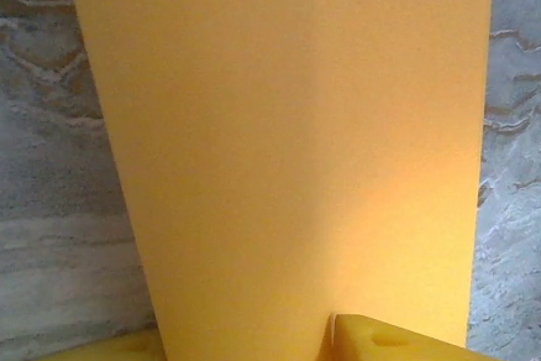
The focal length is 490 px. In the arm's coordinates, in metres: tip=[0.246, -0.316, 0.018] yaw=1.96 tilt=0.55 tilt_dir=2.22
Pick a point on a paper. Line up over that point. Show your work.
Paper: pixel (279, 110)
Spot straight below the gripper: (254, 342)
Gap right in the picture: about 0.001 m
Gap up in the picture: about 0.046 m
Picture right, in the arm's axes = (cos(yaw), sin(yaw)) = (cos(1.96), sin(1.96)) = (-0.379, 0.925)
Picture up, in the arm's axes = (-sin(yaw), cos(yaw)) = (-0.925, -0.379)
Move = gap right * picture right + gap up * picture up = 0.001 * (-0.379, 0.925) + 0.046 * (-0.925, -0.379) = (-0.043, -0.017) m
Goal = tip + move = (0.246, -0.316) + (-0.043, -0.017) = (0.203, -0.333) m
Distance to move = sqrt((-0.043)^2 + (-0.017)^2) = 0.046 m
Lined up to begin with (within 0.02 m)? 0.046 >= 0.02, so no
